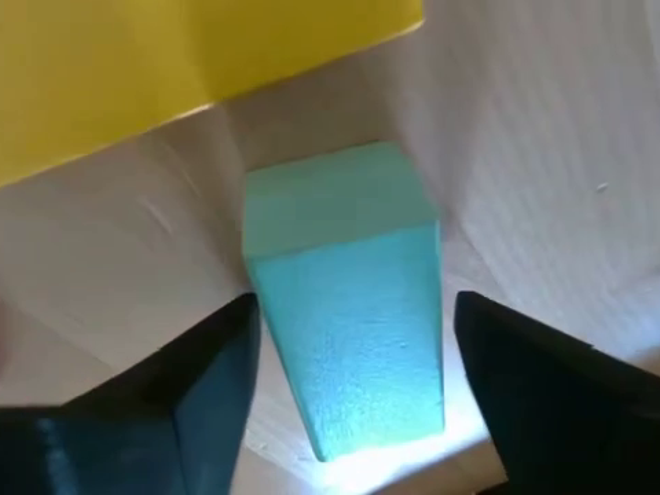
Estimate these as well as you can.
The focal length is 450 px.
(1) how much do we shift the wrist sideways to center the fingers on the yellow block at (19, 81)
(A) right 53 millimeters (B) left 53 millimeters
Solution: B
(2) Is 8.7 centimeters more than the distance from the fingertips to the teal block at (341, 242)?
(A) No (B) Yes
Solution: B
